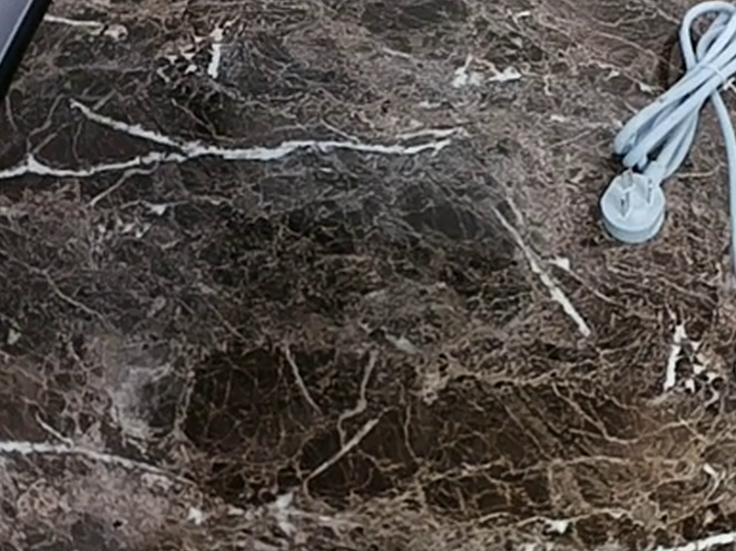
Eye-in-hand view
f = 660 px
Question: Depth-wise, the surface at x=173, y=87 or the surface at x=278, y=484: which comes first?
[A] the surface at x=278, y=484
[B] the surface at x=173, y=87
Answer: [A] the surface at x=278, y=484

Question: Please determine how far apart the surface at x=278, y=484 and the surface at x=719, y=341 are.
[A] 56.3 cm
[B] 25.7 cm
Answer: [B] 25.7 cm

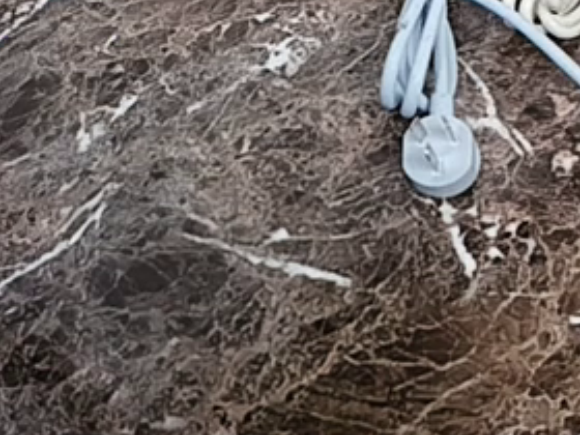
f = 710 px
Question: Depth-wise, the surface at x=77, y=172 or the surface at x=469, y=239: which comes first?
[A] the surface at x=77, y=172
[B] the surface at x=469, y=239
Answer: [B] the surface at x=469, y=239

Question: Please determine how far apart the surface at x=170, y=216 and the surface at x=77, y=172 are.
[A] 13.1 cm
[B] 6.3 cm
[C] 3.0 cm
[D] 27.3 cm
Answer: [B] 6.3 cm

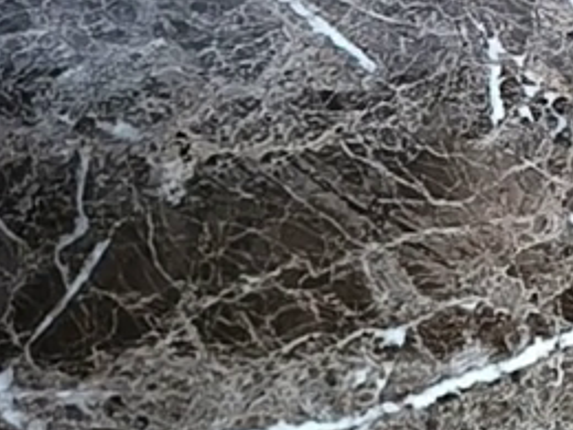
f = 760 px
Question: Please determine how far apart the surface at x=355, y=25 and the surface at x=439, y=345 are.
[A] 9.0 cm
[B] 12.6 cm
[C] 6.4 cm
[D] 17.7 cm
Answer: [B] 12.6 cm

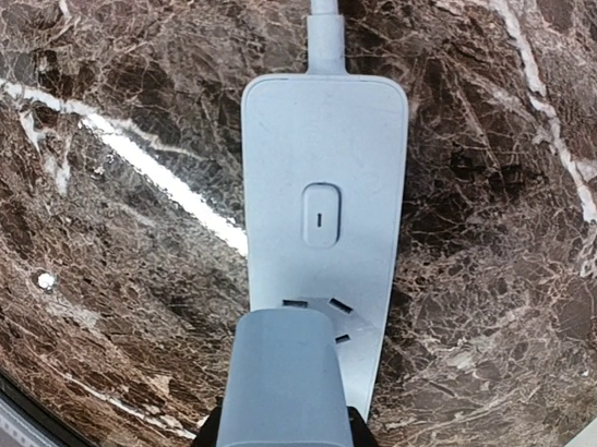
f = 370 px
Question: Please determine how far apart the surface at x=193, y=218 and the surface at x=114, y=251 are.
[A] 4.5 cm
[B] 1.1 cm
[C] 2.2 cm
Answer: [A] 4.5 cm

